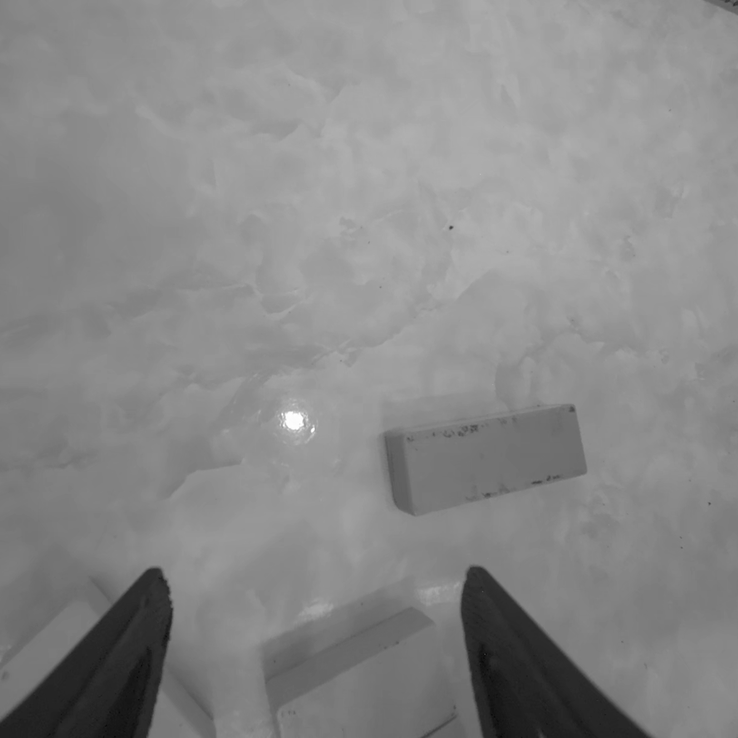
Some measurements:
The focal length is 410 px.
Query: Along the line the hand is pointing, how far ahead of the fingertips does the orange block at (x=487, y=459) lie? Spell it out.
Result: Seven centimetres
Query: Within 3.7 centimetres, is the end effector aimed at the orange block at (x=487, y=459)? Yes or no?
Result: No
